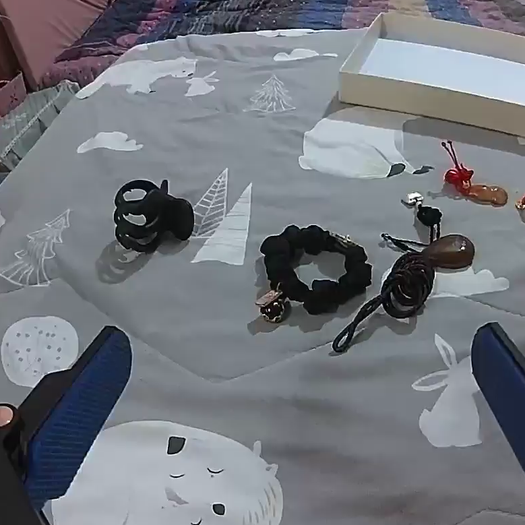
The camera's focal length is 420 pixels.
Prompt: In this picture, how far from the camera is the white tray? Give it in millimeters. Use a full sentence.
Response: In camera coordinates, the white tray has a depth of 459 mm.

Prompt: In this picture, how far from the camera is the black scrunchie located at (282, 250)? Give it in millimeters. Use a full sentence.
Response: In camera coordinates, the black scrunchie located at (282, 250) has a depth of 252 mm.

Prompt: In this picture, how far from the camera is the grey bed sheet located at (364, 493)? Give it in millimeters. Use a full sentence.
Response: In camera coordinates, the grey bed sheet has a depth of 155 mm.

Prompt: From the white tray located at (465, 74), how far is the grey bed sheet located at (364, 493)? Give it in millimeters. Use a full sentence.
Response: The distance of the white tray located at (465, 74) from the grey bed sheet located at (364, 493) is about 457 mm.

